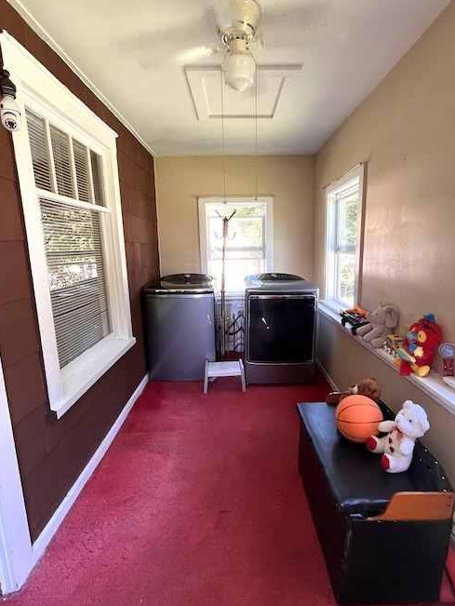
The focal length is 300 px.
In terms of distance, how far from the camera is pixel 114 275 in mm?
2454

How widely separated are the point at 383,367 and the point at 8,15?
255 cm

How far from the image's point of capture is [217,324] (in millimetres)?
3614

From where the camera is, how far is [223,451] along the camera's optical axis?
6.60ft

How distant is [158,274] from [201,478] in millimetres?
2478

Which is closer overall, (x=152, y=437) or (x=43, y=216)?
(x=43, y=216)

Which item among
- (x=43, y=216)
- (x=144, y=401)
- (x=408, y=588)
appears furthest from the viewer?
(x=144, y=401)

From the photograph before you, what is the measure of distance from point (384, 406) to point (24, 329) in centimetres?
178

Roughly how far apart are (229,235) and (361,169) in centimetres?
179

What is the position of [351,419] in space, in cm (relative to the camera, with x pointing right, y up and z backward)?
(59, -55, -138)

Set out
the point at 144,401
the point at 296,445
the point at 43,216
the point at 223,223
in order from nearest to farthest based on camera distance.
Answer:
the point at 43,216 → the point at 296,445 → the point at 144,401 → the point at 223,223

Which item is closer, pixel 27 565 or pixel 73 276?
pixel 27 565

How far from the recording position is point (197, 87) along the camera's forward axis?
204 cm

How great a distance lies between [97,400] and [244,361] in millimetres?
1441

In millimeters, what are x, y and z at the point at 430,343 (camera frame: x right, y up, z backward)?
(986, -194, -1401)

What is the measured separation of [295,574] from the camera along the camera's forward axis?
1.23 m

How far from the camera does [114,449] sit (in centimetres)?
209

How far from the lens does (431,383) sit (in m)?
1.36

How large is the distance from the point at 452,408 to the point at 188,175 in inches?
133

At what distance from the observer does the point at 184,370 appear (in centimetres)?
311

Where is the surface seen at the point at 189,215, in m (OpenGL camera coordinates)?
(-0.44, 1.05, -3.67)

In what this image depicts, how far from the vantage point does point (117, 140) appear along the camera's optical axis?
2496 millimetres

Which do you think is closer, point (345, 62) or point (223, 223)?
point (345, 62)
